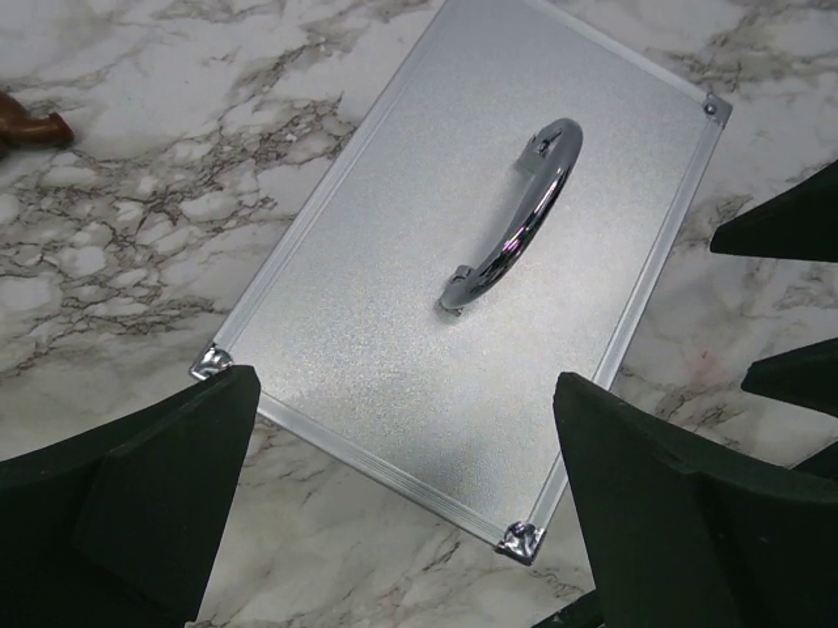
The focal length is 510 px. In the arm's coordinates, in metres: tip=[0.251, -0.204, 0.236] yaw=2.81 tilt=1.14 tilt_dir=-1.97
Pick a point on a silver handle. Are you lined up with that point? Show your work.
Silver handle: at (557, 147)
Going straight down, the gripper lands at: (385, 405)
Error right in the picture ≈ 0.063 m
Error up in the picture ≈ 0.097 m
Picture right, in the arm's axes = (cos(yaw), sin(yaw)) = (cos(2.81), sin(2.81)) = (-0.946, 0.326)
Picture up, in the arm's axes = (-sin(yaw), cos(yaw)) = (-0.326, -0.946)
Move = error right × picture right + error up × picture up = 0.063 × (-0.946, 0.326) + 0.097 × (-0.326, -0.946) = (-0.091, -0.071) m
New position = tip + move = (0.251, -0.204) + (-0.091, -0.071) = (0.160, -0.275) m
Length of the move = √((-0.091)² + (-0.071)²) = 0.115 m
Lined up (within 0.02 m)? 0.115 ≥ 0.02, so no
